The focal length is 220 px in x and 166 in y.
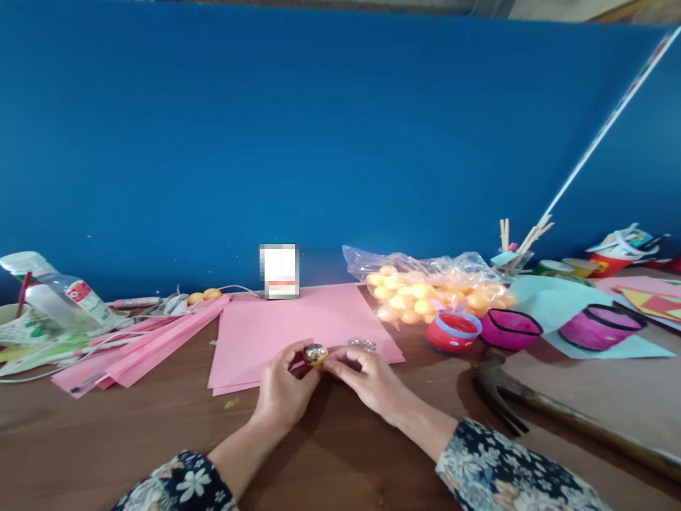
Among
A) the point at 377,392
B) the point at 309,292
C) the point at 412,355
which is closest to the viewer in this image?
the point at 377,392

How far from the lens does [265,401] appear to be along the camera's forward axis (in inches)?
9.73

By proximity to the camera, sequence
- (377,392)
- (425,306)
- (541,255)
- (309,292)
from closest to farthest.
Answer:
(377,392) < (425,306) < (309,292) < (541,255)

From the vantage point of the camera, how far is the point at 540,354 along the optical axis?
0.426 m

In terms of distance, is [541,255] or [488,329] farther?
[541,255]

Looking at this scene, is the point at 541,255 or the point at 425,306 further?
the point at 541,255

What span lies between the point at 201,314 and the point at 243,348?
4.86 inches

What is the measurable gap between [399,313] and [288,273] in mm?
246

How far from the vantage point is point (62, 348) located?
0.304 m

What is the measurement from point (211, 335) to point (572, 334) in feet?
2.090

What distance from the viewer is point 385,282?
0.495 metres

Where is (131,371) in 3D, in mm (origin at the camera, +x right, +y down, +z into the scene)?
(-305, 226, 275)

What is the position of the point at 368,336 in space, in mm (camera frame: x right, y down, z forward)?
(47, 196, 415)

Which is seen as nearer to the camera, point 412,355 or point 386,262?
point 412,355

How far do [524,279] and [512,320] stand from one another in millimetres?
220

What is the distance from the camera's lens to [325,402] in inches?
11.68

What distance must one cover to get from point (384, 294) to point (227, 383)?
0.355 metres

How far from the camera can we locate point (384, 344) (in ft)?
1.315

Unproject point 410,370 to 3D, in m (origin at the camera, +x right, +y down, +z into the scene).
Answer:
(0.105, 0.239, 0.364)

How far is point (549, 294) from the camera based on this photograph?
0.537 meters

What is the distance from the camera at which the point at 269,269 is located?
1.467 feet

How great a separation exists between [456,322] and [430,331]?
5.5 centimetres

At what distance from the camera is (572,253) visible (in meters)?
0.701
